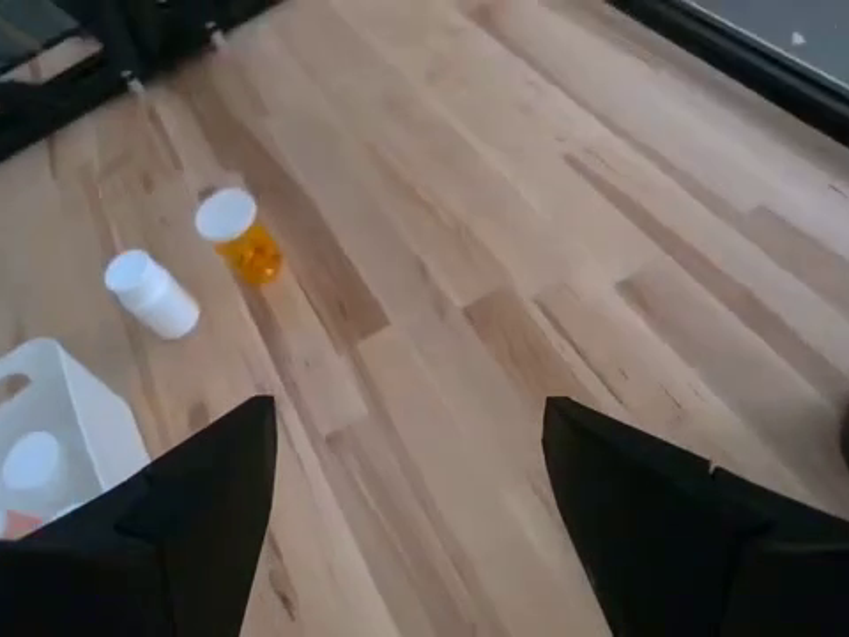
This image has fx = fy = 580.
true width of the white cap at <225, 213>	0.045 meters
